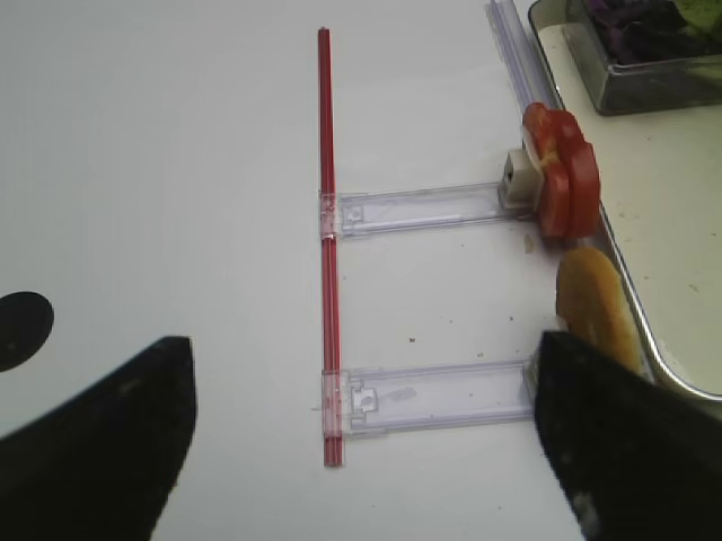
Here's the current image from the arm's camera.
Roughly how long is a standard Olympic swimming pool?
An Olympic swimming pool is 50 metres long.
I'd like the distance from the camera to the tomato slices near (561, 169). Give it in centimeters. Just the number.
32.0
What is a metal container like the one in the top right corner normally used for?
Holding food or ingredients.
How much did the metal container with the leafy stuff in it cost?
Can't tell from the photo.
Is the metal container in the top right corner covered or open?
It is open at the top, with leafy purple and green pieces visible inside.
